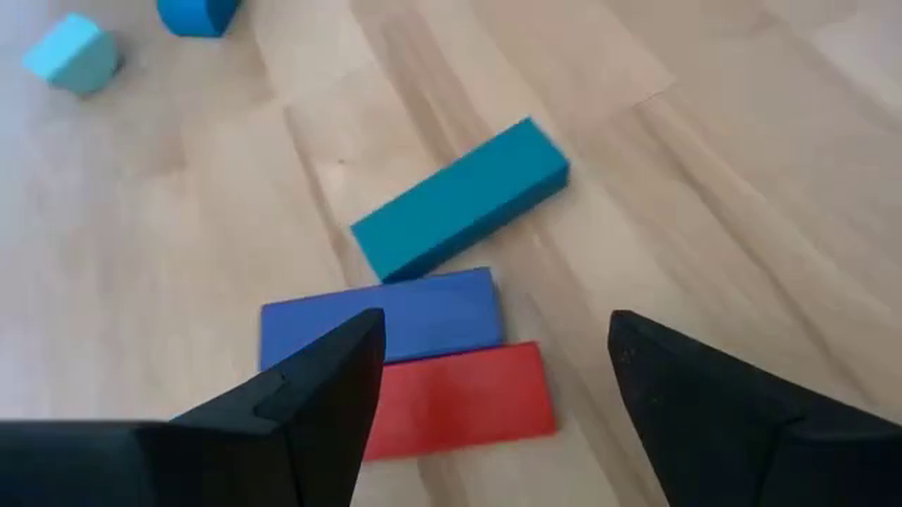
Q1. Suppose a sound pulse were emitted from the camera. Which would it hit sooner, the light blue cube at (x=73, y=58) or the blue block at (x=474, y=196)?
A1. the blue block

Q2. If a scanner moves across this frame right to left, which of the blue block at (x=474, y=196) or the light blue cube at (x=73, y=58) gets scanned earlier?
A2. the blue block

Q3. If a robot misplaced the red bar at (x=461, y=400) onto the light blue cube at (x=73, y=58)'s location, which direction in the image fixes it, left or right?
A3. right

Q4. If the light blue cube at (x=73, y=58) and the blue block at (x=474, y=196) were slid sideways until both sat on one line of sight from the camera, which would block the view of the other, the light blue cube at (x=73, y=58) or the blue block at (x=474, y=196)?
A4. the blue block

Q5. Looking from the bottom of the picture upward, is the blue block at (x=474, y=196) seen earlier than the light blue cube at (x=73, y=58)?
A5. yes

